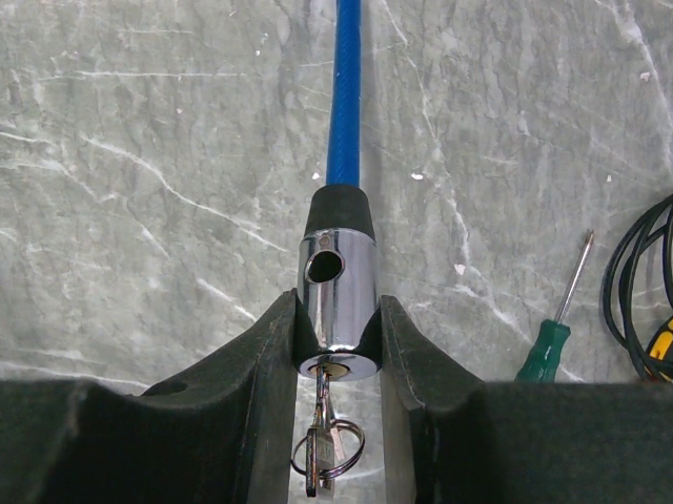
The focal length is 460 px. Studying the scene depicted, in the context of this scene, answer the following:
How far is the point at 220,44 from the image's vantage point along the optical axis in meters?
0.263

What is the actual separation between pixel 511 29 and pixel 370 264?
0.782 feet

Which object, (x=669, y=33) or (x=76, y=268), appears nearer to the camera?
(x=76, y=268)

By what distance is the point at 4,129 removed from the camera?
0.832 feet

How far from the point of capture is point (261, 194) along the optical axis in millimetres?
287

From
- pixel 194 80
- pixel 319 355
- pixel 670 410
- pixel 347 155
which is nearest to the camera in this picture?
pixel 670 410

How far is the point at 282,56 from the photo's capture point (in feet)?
0.889

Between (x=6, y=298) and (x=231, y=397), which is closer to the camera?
(x=231, y=397)

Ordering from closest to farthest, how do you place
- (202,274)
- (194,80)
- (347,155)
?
1. (347,155)
2. (194,80)
3. (202,274)

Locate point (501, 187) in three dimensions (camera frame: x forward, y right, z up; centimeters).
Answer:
(31.7, 11.6, 4.6)

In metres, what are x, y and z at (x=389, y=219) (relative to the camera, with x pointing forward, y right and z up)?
(0.307, 0.036, 0.022)

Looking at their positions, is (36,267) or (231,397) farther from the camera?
(36,267)

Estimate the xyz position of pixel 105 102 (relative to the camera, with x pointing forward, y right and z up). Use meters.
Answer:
(0.260, -0.129, 0.084)

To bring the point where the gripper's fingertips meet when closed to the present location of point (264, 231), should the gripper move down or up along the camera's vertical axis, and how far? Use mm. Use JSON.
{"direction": "up", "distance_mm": 31}

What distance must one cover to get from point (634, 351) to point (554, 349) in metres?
0.062

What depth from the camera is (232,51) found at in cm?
26.5

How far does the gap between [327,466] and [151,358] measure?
0.713 ft

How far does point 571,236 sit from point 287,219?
0.214 m

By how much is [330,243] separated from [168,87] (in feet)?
0.592

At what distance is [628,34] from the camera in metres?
0.309

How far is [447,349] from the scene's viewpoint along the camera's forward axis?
33.9 cm

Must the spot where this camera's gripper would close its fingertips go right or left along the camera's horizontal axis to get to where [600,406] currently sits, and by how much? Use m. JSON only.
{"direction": "right", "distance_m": 0.018}

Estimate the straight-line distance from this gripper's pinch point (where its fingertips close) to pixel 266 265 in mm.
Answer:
156

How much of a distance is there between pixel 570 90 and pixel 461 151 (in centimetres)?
9.2

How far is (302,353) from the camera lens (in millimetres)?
123

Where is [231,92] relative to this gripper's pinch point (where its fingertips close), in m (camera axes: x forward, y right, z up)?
(0.121, -0.063, 0.112)

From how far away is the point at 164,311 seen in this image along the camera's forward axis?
0.293 meters
